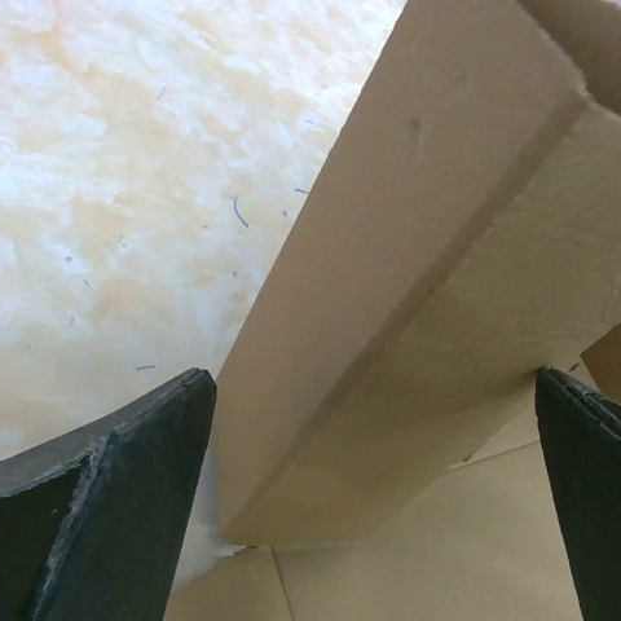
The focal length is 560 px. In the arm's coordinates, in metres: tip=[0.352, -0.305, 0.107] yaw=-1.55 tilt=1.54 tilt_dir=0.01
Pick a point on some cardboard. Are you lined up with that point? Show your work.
Cardboard: at (509, 214)
Where the gripper would land if lowered vertically: (371, 383)
Gap right in the image: about -0.006 m (measured in the arm's xy plane; from this camera angle, the point appears right of the landing spot)
Gap up in the image: about -0.004 m
Image right, in the arm's axes = (cos(yaw), sin(yaw)) = (cos(-1.55), sin(-1.55)) = (0.021, -1.000)
Image up, in the arm's axes = (-sin(yaw), cos(yaw)) = (1.000, 0.021)
Move = gap right * image right + gap up * image up = -0.006 * (0.021, -1.000) + (-0.004) * (1.000, 0.021) = (-0.004, 0.006) m
Target = tip + move = (0.352, -0.305) + (-0.004, 0.006) = (0.348, -0.299) m
Distance to move = sqrt((-0.004)^2 + 0.006^2) = 0.007 m
Lined up (within 0.02 m)? 0.007 < 0.02, so yes
